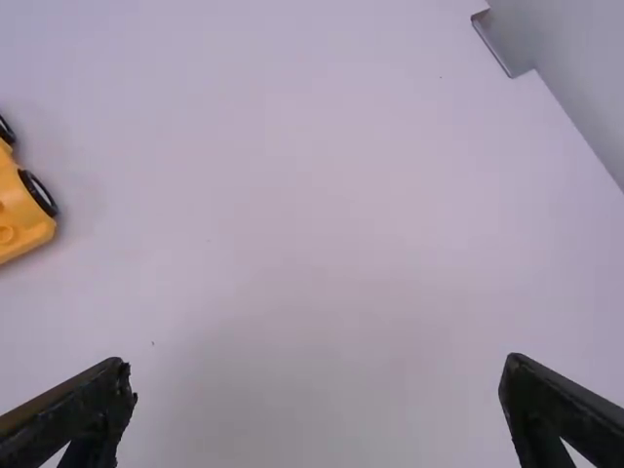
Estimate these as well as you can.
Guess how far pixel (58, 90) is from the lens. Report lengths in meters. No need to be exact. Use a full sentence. Pixel (58, 90) is at a depth of 0.23 meters.
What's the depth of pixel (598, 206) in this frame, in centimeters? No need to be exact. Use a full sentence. The distance between the lens and pixel (598, 206) is 30 centimeters.
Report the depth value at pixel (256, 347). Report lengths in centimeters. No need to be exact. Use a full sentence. Pixel (256, 347) is at a depth of 21 centimeters.
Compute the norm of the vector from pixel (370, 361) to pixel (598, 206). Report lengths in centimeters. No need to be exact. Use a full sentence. The estimated distance from pixel (598, 206) to pixel (370, 361) is 23 centimeters.
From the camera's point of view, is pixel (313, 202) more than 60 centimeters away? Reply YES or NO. NO.
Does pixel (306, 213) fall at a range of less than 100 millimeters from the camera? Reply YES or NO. NO.
